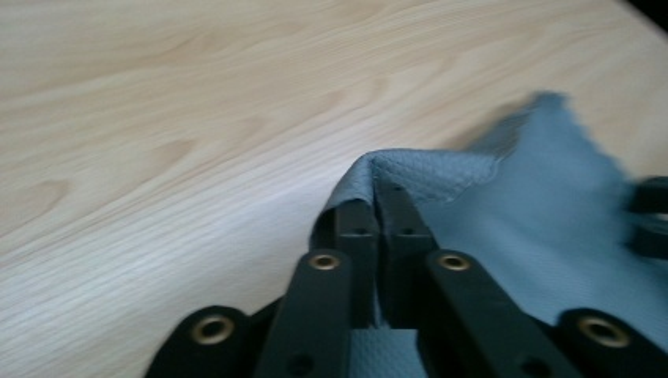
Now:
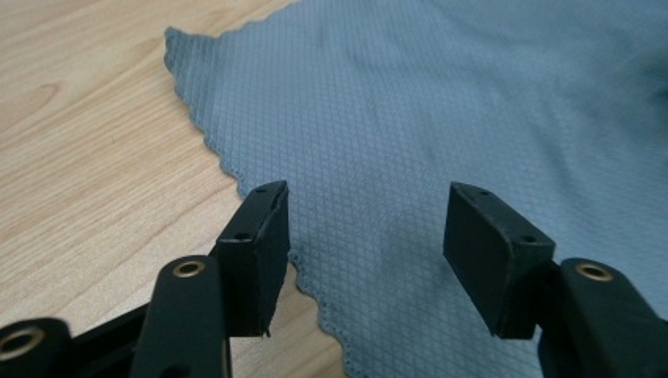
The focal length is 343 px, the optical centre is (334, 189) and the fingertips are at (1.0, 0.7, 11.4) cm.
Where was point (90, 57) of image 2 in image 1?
[106, 152]
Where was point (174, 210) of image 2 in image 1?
out of view
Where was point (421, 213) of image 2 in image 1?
out of view
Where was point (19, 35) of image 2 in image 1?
[16, 101]
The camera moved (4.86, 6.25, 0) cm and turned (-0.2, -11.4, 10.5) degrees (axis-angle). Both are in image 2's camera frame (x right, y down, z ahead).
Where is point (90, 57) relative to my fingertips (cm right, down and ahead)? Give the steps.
In image 1: (106, 152)
Lens distortion: small
Corrected for the turn = (106, 152) rotated by (0.2, 11.4, -10.5) degrees = (191, 187)
Disparity in y = 187 − 57 = 130 px
Pixels from centre = 187 − 189 = -2 px
Depth = (focal length × move down − pixels from centre × move ahead) ÷ disparity = (343 × 6.25 − (-2) × 0) ÷ 130 = (2143.75 − 0) ÷ 130 = 2143.75 ÷ 130 = 16.5 cm
Right of the camera ≈ -11.9 cm
Down from the camera ≈ -6.4 cm
Offset = (right, down, depth) − fingertips = (-11.9, -6.4, 16.5) − (1.0, 0.7, 11.4) = (-12.9, -7.1, 5.1) cm
Is that point where the fingertips would close? no
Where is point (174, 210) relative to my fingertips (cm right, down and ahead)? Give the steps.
In image 1: out of view, so can't triangulate
Estimated depth ≈ 12.3 cm
Right of the camera = (x − centre x) × depth ÷ focal length = (174 − 334) × 12.3 ÷ 343 = -5.7 cm
Down from the camera = (y − centre y) × depth ÷ focal length = (210 − 189) × 12.3 ÷ 343 = 0.8 cm
Offset = (right, down, depth) − fingertips = (-5.7, 0.8, 12.3) − (1.0, 0.7, 11.4) = (-6.7, 0.1, 0.9) cm
Is that point where the fingertips would close? no
